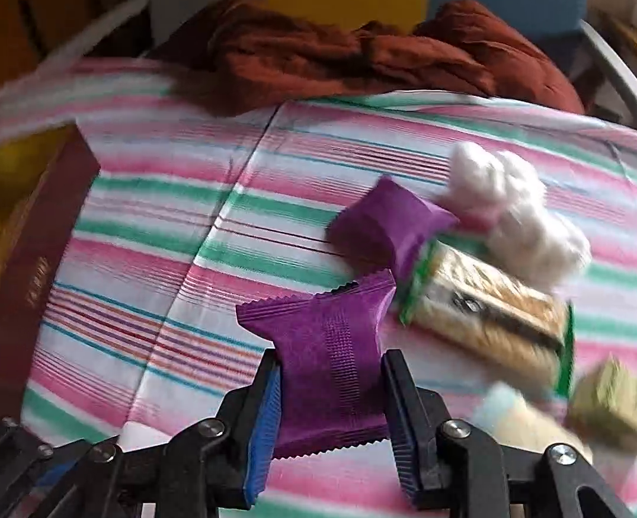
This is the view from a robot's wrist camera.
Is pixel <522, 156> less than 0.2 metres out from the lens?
nope
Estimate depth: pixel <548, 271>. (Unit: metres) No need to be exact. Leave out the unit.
0.19
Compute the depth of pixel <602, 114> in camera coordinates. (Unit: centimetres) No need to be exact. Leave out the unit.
92
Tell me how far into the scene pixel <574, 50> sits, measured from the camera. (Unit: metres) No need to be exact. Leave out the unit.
0.59
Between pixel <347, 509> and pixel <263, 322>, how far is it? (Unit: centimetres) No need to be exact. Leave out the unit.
11
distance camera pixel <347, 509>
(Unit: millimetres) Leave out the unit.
145
